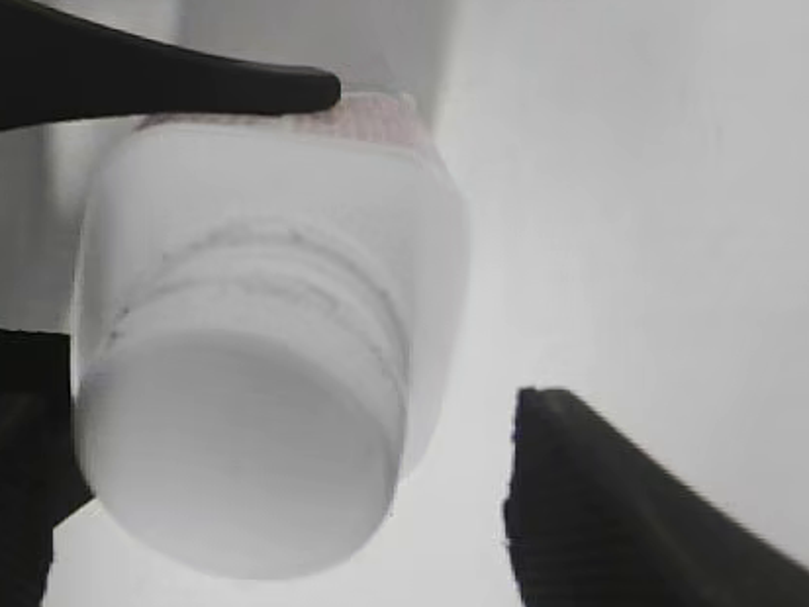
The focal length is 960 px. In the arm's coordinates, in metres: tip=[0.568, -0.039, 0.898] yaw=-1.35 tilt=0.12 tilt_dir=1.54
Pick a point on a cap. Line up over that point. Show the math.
Cap: pixel (239, 455)
Going straight down, the gripper lands at: (283, 463)
Error right in the picture ≈ -0.005 m
Error up in the picture ≈ 0.005 m
Picture right, in the arm's axes = (cos(yaw), sin(yaw)) = (cos(-1.35), sin(-1.35)) = (0.219, -0.976)
Picture up, in the arm's axes = (-sin(yaw), cos(yaw)) = (0.976, 0.219)
Move = error right · picture right + error up · picture up = -0.005 · (0.219, -0.976) + 0.005 · (0.976, 0.219) = (0.004, 0.006) m
Goal = tip + move = (0.568, -0.039) + (0.004, 0.006) = (0.572, -0.033) m
Distance to move = √(0.004² + 0.006²) = 0.007 m
Lined up before moving (within 0.02 m)? 0.007 < 0.02, so yes
